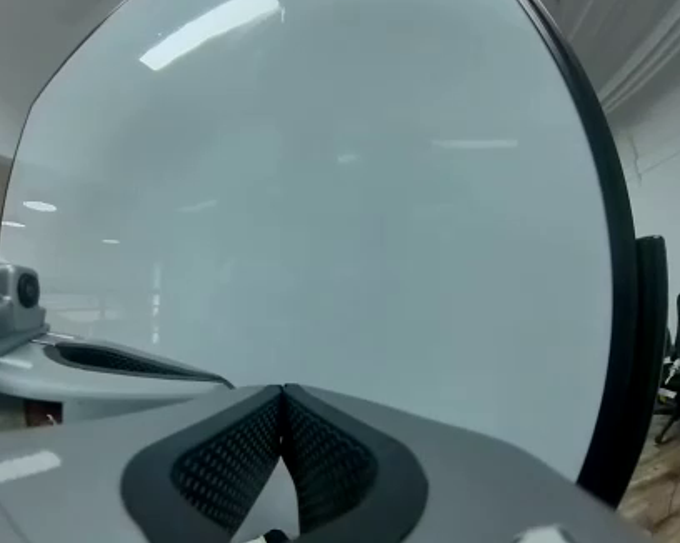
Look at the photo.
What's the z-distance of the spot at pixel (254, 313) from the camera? 16.8 centimeters
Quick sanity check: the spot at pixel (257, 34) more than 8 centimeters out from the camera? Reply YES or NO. YES
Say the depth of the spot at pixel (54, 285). 23.3 centimeters
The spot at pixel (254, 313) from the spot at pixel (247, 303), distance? 0.9 centimeters
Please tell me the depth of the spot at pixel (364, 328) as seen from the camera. 15.2 centimeters
